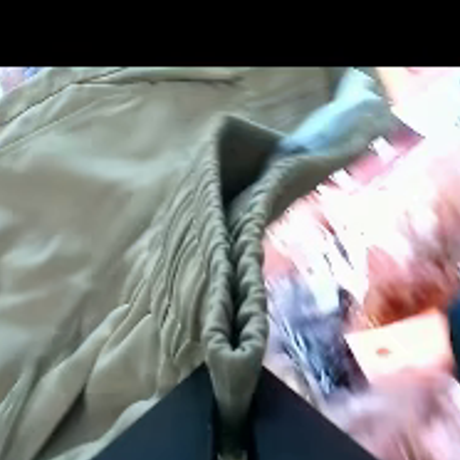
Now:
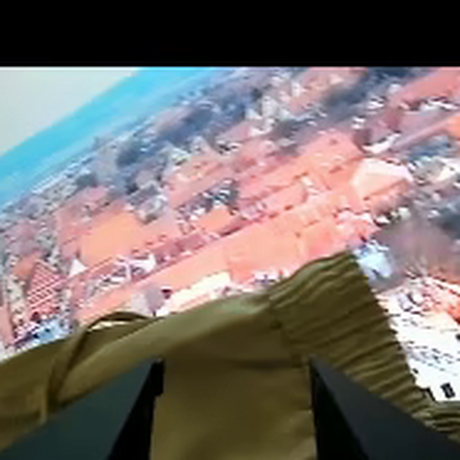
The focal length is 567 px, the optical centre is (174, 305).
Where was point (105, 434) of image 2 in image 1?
on the gripper
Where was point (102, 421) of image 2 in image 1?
on the gripper
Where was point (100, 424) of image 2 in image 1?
on the gripper
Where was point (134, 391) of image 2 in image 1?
on the gripper
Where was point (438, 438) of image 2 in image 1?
on the gripper
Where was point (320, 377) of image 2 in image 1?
on the gripper
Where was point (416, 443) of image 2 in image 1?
on the gripper
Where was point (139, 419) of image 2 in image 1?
on the gripper
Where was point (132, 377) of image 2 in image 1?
on the gripper
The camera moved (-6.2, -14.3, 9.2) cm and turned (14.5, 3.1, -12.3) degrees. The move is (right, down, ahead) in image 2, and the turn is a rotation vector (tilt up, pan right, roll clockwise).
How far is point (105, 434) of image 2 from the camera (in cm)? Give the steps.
Same point in image 1: it moves with the camera, so can't triangulate
Estimated depth ≈ 11.8 cm
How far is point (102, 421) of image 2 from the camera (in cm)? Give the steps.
Same point in image 1: it moves with the camera, so can't triangulate
Estimated depth ≈ 12.2 cm
